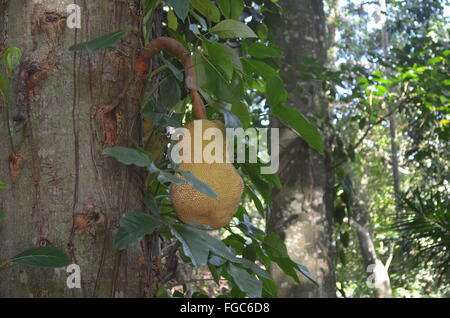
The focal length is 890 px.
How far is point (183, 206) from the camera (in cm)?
232.9
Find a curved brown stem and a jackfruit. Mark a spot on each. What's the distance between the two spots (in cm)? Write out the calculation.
Curved brown stem: at (184, 61), depth ≈ 237.4 cm
Jackfruit: at (212, 177), depth ≈ 234.4 cm
Gap across the image ≈ 31.8 cm
Depth gap = 237.4 − 234.4 = 3.0 cm
Total distance = √(gap across the image² + depth gap²) = √(31.8² + 3.0²) = 31.9 cm
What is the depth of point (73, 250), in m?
2.111
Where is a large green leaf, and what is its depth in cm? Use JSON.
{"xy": [201, 244], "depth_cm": 209.5}
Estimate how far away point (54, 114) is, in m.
2.212
